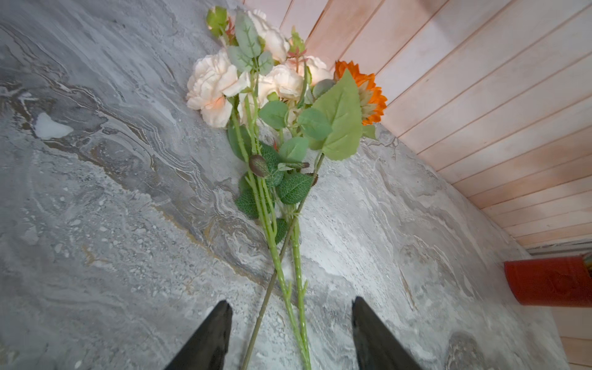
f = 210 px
Relative to the camera, point (109, 49) sits at a depth of 19.8 centimetres.
Relative to the camera, point (336, 109) sits at a depth of 25.2 centimetres.
Measured point to point, point (414, 208) and point (337, 286) are 23.0 centimetres apart.
